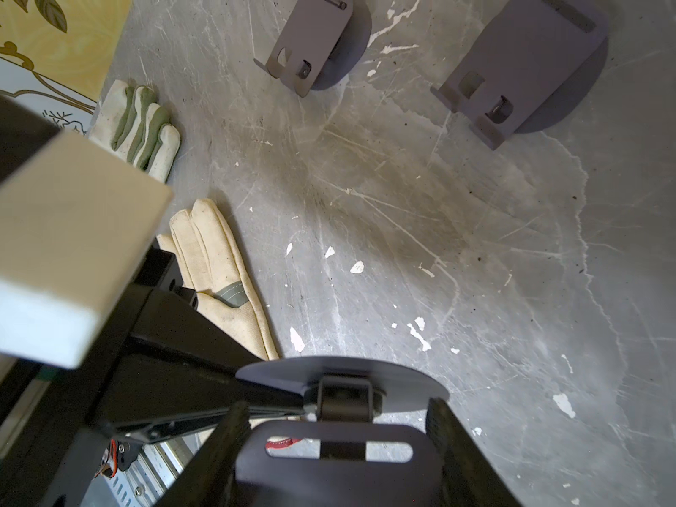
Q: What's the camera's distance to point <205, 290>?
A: around 30 centimetres
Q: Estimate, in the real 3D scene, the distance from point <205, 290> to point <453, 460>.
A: around 29 centimetres
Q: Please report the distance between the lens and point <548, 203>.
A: around 20 centimetres
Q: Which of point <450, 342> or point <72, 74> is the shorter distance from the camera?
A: point <450, 342>
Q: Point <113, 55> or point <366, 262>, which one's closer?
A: point <366, 262>
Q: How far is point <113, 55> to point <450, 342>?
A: around 60 centimetres
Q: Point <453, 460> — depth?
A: around 6 centimetres
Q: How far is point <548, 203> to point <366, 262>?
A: around 13 centimetres
